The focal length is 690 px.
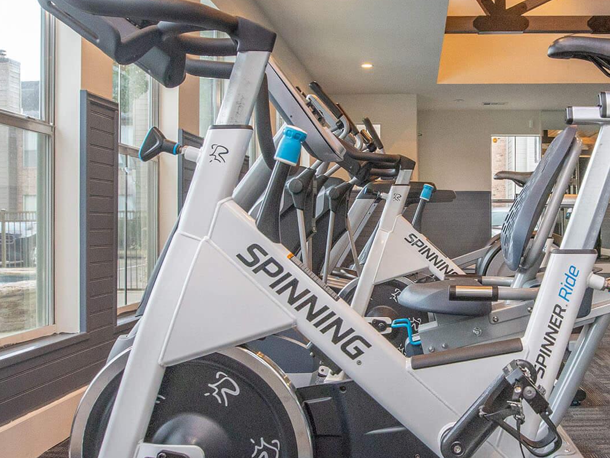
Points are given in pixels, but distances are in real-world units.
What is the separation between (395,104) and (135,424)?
29.5 feet

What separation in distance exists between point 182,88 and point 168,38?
298 centimetres

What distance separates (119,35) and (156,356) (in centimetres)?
54

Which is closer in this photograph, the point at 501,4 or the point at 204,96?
the point at 204,96

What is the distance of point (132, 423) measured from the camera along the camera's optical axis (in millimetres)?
1275

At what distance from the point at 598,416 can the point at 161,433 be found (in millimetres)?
1975

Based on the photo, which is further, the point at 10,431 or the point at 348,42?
the point at 348,42

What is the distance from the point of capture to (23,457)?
2468 millimetres

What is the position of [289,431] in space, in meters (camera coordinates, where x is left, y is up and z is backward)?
(0.02, -0.38, -1.31)

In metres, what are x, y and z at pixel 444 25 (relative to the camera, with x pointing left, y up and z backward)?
(-1.36, 1.95, -6.58)

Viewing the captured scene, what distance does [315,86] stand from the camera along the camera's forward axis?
1926mm

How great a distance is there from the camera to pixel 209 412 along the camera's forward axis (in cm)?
133

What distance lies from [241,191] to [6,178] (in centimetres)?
147

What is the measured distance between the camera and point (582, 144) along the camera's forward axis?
1.99 meters

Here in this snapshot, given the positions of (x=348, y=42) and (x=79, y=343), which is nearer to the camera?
(x=79, y=343)

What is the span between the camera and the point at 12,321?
109 inches

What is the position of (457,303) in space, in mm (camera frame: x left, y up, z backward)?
(-442, -215, -1951)

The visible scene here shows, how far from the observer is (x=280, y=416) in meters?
1.32

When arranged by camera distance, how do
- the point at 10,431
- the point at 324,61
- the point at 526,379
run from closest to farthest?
the point at 526,379, the point at 10,431, the point at 324,61

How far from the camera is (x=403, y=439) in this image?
130 centimetres

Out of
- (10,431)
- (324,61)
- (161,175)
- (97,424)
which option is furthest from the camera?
(324,61)

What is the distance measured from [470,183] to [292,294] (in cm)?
1050

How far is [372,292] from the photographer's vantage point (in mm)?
3279
